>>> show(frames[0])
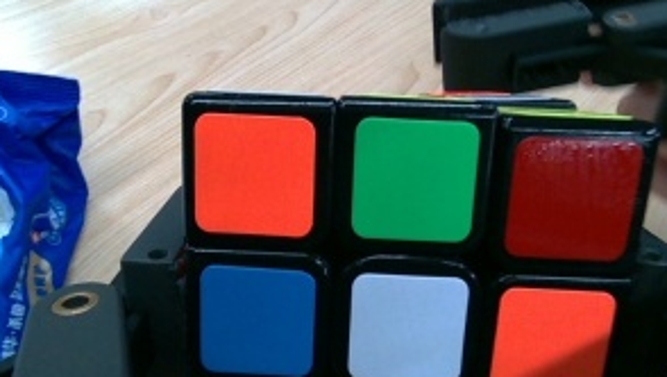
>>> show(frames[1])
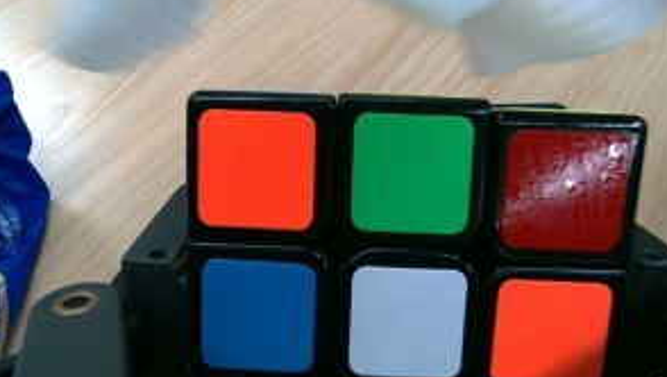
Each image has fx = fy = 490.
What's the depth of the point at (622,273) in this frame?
Estimated at 6.9 cm.
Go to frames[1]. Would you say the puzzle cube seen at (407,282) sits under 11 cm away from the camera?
yes
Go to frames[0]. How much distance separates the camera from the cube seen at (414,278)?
I'd say 6.9 cm.
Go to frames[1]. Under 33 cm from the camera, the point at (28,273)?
yes
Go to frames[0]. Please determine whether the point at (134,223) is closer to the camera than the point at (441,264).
no
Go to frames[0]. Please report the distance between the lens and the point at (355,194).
The camera is 6.7 cm from the point at (355,194).
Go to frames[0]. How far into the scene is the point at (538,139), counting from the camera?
Maybe 6.5 cm.
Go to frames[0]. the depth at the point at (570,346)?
It's 6.9 cm away.
